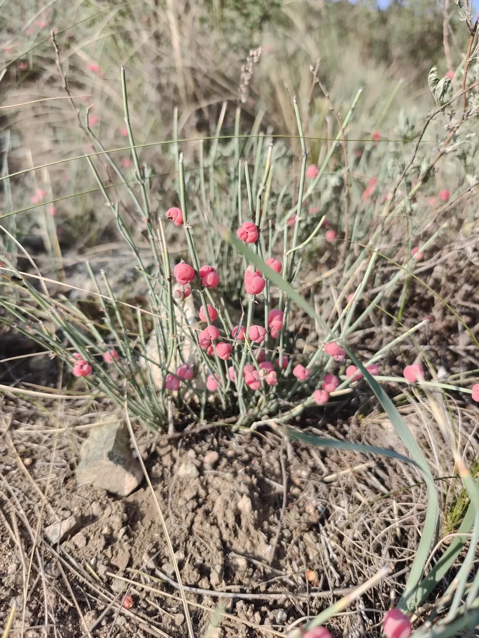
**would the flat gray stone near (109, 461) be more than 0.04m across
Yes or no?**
No

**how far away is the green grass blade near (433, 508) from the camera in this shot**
0.129m

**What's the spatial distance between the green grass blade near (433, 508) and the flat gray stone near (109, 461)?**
0.118m

